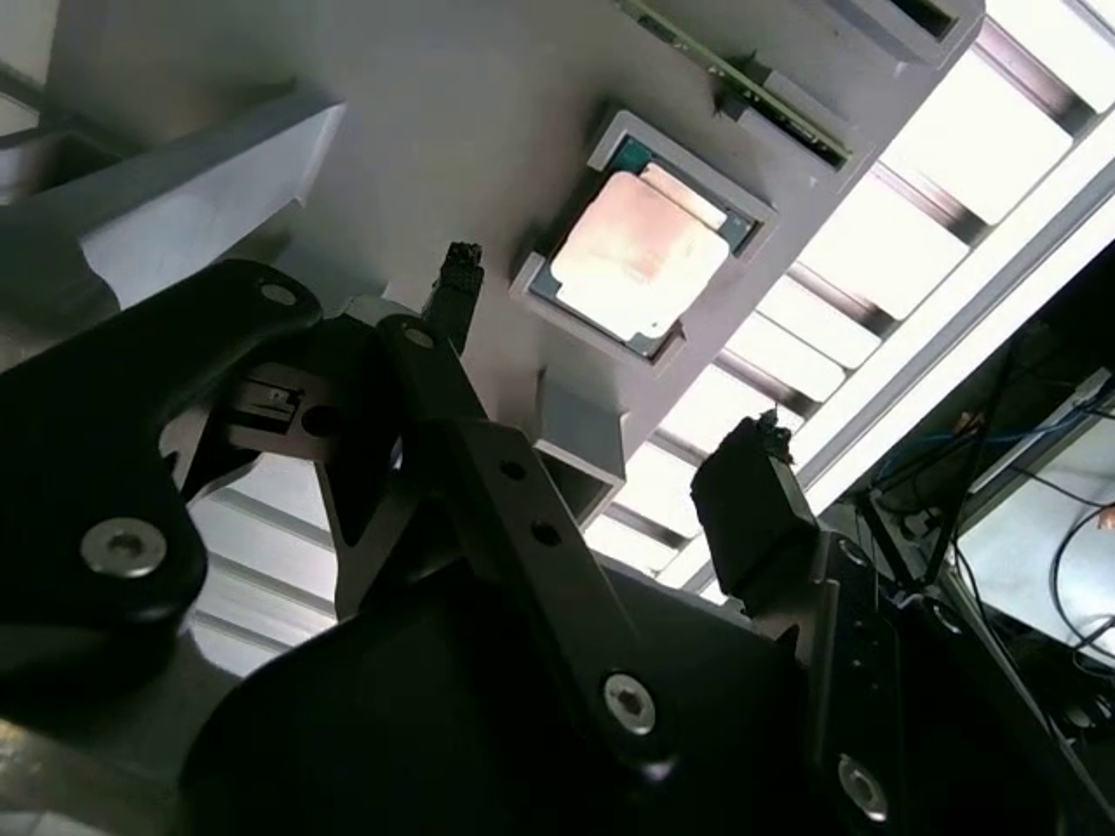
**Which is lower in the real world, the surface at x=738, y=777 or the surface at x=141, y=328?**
the surface at x=141, y=328

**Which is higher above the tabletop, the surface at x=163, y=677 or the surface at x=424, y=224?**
the surface at x=163, y=677

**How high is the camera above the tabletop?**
8.5 inches

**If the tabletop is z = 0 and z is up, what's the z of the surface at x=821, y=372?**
0.0 inches

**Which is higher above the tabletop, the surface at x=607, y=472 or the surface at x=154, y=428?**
the surface at x=154, y=428

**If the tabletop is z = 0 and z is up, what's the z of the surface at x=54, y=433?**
6.4 inches

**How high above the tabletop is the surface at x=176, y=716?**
7.2 inches

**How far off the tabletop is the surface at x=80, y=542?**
6.8 inches

